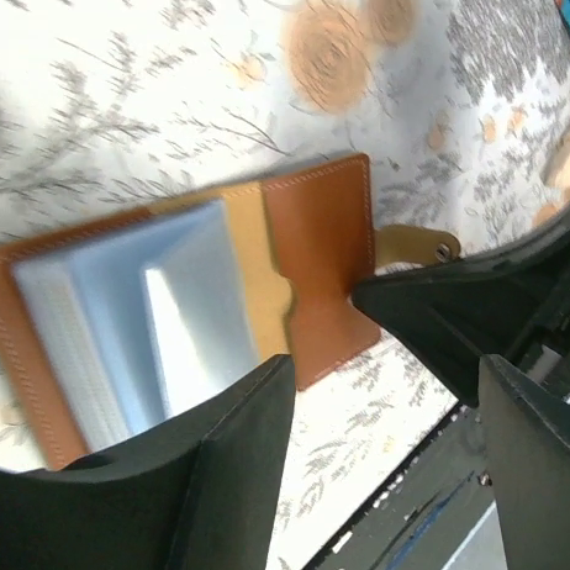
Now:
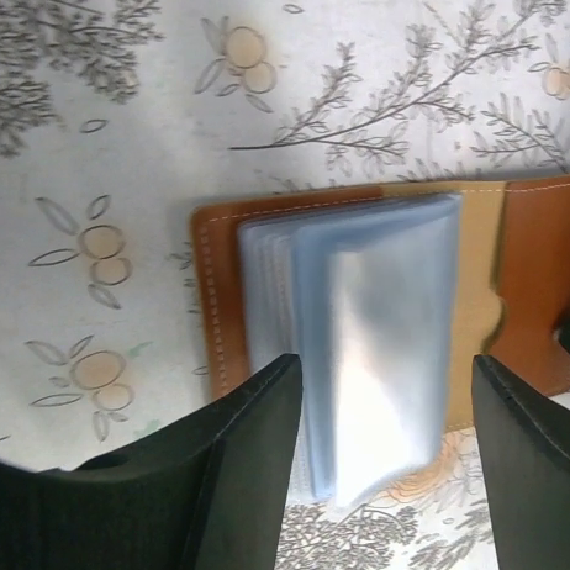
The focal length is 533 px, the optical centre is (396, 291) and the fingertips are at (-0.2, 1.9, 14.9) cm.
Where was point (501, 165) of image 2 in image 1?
[208, 163]
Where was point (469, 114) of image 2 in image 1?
[154, 127]
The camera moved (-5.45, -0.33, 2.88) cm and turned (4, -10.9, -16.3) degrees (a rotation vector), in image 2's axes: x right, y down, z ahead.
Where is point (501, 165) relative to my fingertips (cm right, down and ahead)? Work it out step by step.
Same point in image 1: (208, 163)
Lens distortion: small
With the camera's turn undone = (208, 163) rotated by (-4, 10.9, 16.3) degrees = (352, 175)
Disparity in x = 352 - 501 = -149 px
Pixels from centre = 352 - 396 = -44 px
Depth = (focal length * move right - pixels from centre * move ahead) / disparity = (533 * (-5.45) - (-44) * 2.88) / (-149) = (-2904.85 - (-126.72)) / (-149) = -2778.13 / (-149) = 18.6 cm
Right of the camera = (x - centre x) * depth / focal length = (501 - 396) * 18.6 / 533 = 3.7 cm
Down from the camera = (y - centre y) * depth / focal length = (165 - 291) * 18.6 / 533 = -4.4 cm
From the fingertips = (right, down, depth) - fingertips = (3.7, -4.4, 18.6) - (-0.2, 1.9, 14.9) = (3.9, -6.3, 3.7) cm
Between the fingers? no
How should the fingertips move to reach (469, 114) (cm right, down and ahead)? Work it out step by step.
Same point in image 1: (154, 127)
Lens distortion: small
With the camera's turn undone = (154, 127) rotated by (-4, 10.9, 16.3) degrees = (315, 132)
Disparity in x = 315 - 469 = -154 px
Pixels from centre = 315 - 396 = -81 px
Depth = (focal length * move right - pixels from centre * move ahead) / disparity = (533 * (-5.45) - (-81) * 2.88) / (-154) = (-2904.85 - (-233.28)) / (-154) = -2671.57 / (-154) = 17.3 cm
Right of the camera = (x - centre x) * depth / focal length = (469 - 396) * 17.3 / 533 = 2.4 cm
Down from the camera = (y - centre y) * depth / focal length = (114 - 291) * 17.3 / 533 = -5.7 cm
From the fingertips = (right, down, depth) - fingertips = (2.4, -5.7, 17.3) - (-0.2, 1.9, 14.9) = (2.6, -7.6, 2.4) cm
Between the fingers? no
